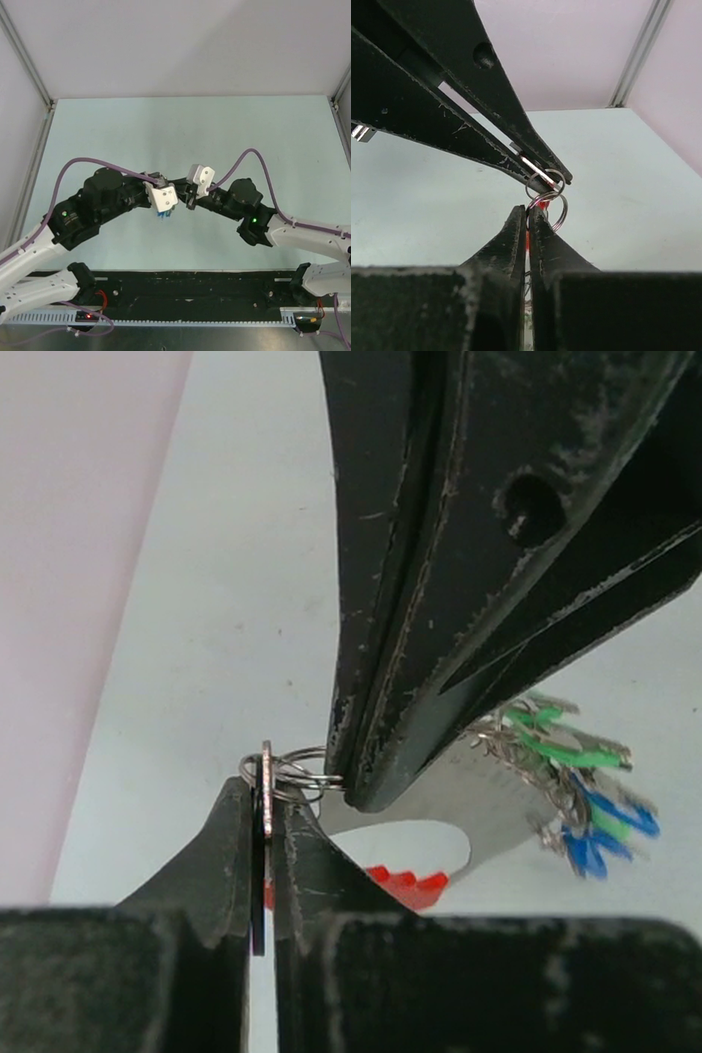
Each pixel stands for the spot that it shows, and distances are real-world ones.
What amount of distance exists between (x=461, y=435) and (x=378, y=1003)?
0.226 feet

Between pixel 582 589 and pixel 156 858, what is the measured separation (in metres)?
0.55

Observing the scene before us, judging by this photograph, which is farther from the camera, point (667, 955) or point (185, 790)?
point (185, 790)

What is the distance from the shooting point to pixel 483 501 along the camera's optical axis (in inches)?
3.31

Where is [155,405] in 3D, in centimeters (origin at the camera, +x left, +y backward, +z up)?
(20.9, -67.2, 31.5)

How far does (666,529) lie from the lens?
108mm

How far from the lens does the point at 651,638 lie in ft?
1.20

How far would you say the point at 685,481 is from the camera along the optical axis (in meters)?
0.10

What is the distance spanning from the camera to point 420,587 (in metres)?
0.10

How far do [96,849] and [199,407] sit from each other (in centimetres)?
47.1

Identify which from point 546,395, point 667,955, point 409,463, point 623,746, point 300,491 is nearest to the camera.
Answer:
point 667,955

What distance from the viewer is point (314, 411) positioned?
0.56 m

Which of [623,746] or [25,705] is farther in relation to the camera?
[25,705]

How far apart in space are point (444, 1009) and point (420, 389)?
0.241ft

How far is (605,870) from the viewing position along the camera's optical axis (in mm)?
359

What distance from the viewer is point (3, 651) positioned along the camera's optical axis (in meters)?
0.60

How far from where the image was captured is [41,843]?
677 mm

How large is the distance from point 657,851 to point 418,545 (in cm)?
30.5

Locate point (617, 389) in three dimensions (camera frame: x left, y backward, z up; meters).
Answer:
(-0.024, -0.064, 0.029)

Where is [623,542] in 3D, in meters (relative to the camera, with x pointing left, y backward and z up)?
(-0.042, -0.107, 0.025)

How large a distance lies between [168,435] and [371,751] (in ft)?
2.19

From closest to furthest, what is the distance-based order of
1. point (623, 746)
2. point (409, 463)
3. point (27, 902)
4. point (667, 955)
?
1. point (667, 955)
2. point (409, 463)
3. point (623, 746)
4. point (27, 902)

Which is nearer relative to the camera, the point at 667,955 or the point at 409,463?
the point at 667,955
